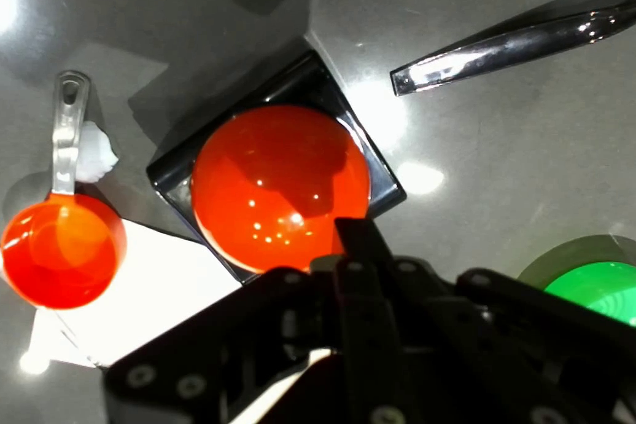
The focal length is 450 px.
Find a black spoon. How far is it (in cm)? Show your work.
Pixel: (522, 47)
Edges: (528, 26), (538, 57)
Span in pixels = sqrt((538 - 528)^2 + (57 - 26)^2) = 33 px
True span: about 1.9 cm
Distance from the camera = focal length * true span / span in pixels = 450 * 1.9 / 33 = 25.9 cm
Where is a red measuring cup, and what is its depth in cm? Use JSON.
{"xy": [64, 255], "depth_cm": 32.7}
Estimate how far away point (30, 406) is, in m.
0.41
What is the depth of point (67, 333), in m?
0.37
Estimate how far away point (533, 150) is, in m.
0.31
